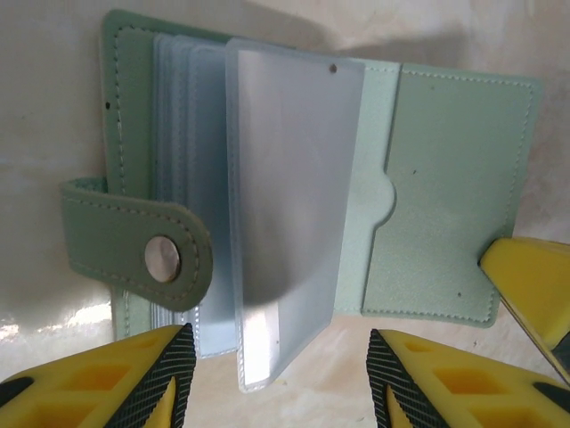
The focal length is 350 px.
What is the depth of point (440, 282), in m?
0.15
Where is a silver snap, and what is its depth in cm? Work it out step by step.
Location: (161, 259)
Endpoints: (162, 236), (162, 282)
Span in pixels = 282 - 236 = 46 px
Real span ≈ 1.1 cm
Distance from the camera = focal length × real span / span in pixels = 350 × 1.1 / 46 = 8.4 cm
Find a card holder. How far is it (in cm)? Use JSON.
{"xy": [445, 177], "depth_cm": 14.0}
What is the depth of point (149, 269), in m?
0.08
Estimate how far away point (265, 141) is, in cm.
9.1
